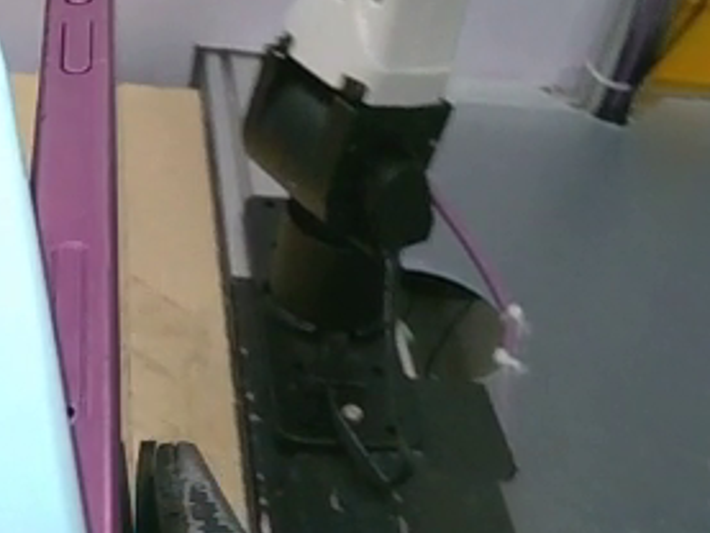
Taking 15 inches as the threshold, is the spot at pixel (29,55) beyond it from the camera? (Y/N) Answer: Y
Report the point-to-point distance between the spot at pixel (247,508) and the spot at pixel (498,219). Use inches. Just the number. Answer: 11.6
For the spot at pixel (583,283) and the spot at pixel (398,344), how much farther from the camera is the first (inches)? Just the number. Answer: 3.5
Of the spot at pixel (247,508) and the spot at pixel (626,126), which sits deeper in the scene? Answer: spot at pixel (626,126)
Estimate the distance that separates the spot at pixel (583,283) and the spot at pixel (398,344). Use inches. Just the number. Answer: 5.6
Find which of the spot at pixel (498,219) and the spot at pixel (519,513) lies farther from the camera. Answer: spot at pixel (498,219)
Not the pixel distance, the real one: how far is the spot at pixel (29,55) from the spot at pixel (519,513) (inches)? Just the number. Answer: 18.8
